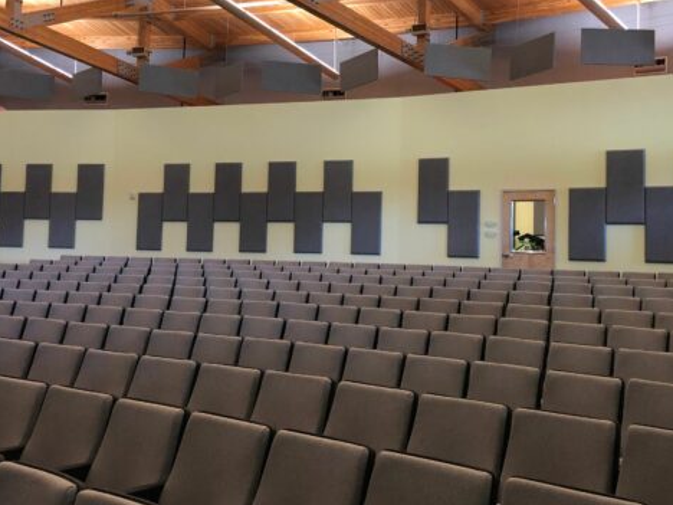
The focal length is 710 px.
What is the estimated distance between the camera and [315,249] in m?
11.1

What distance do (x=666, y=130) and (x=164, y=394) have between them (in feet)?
25.5

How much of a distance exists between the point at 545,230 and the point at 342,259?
3.09 m

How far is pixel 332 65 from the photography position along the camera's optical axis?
1252cm

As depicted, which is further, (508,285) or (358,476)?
(508,285)

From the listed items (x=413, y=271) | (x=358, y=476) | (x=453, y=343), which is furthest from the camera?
(x=413, y=271)

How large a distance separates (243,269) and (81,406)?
5.70 meters

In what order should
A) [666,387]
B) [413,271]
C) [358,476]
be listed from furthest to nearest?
[413,271] → [666,387] → [358,476]

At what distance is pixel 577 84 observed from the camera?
9.42 m

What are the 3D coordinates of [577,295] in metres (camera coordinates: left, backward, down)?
(-1.92, -5.60, 0.35)

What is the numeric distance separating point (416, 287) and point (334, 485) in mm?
4400

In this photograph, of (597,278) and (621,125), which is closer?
(597,278)

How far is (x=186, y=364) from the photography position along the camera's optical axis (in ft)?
11.1

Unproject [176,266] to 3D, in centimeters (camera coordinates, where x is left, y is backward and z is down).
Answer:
(200, -895, 18)

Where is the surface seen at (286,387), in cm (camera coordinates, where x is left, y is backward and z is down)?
(21, -305, 58)

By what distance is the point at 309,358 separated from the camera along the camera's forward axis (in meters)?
3.71

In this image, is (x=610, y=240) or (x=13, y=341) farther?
(x=610, y=240)

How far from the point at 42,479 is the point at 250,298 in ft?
13.7

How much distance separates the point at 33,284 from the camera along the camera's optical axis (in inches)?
277

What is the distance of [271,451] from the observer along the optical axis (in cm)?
225

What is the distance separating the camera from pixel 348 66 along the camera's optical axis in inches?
426

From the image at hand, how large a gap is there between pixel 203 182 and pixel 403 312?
763 cm

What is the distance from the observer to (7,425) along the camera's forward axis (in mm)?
2936
